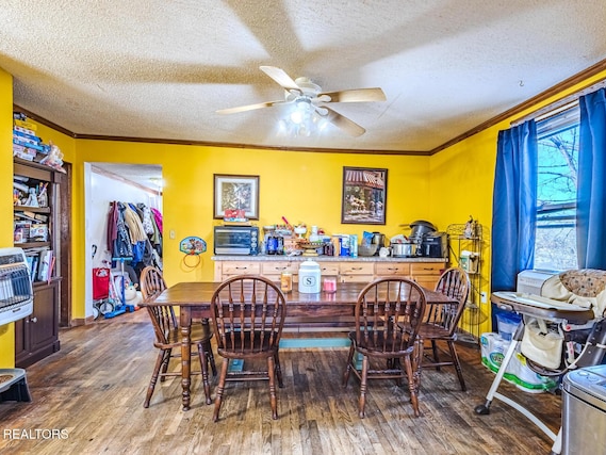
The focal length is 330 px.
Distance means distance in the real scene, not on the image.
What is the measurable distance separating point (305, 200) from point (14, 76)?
3.13m

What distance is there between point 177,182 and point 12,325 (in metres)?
2.34

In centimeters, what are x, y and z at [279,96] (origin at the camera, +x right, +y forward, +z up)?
(-20, 287, 114)

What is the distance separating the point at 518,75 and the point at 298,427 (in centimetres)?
288

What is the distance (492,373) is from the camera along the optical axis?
279 cm

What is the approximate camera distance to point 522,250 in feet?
9.32

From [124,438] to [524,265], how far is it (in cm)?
325

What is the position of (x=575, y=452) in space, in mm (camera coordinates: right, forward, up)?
(1133, 1330, -933)

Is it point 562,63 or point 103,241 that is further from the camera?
point 103,241

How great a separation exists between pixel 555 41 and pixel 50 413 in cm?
397

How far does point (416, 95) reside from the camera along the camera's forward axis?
2779 mm

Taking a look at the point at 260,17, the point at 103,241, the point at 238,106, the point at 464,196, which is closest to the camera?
the point at 260,17

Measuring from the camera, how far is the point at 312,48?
2.08 meters

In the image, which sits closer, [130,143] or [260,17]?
[260,17]

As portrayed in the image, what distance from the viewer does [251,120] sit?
352 cm

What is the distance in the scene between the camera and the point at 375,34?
1.92 meters

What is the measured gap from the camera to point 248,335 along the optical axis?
2391 mm

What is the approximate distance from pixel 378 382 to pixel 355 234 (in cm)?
234

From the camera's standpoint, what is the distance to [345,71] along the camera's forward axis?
238 centimetres

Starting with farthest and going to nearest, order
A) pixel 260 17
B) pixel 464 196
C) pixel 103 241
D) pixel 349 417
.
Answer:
pixel 103 241, pixel 464 196, pixel 349 417, pixel 260 17

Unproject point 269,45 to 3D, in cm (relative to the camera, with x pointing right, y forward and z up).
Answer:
(-20, 206, 114)

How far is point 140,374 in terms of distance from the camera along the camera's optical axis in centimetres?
283
